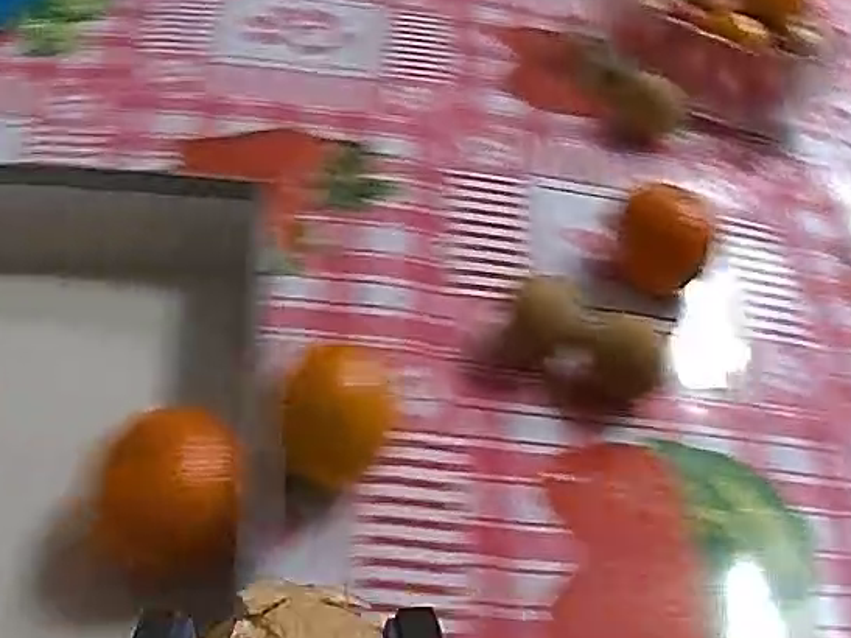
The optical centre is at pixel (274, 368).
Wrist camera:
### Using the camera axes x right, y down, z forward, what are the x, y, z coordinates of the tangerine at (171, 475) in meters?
(-0.025, 0.018, 0.204)

